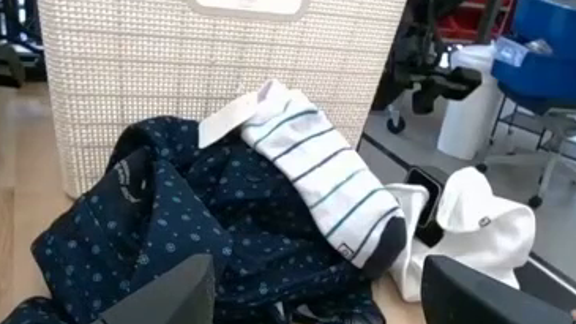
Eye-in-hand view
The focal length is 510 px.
- Is the navy dotted garment located at x=185, y=244 nearer the camera than the white sock located at x=477, y=225 is? Write 1 for yes and 0 for no.
- 1
- What's the depth of the striped sock located at x=327, y=187 in this frame?
- approx. 37.2 cm
- What's the camera depth reading for pixel x=475, y=297?
- approx. 8.2 cm
- is pixel x=461, y=116 closer than 200 cm to the camera
Write 1 for yes and 0 for no.
- 0
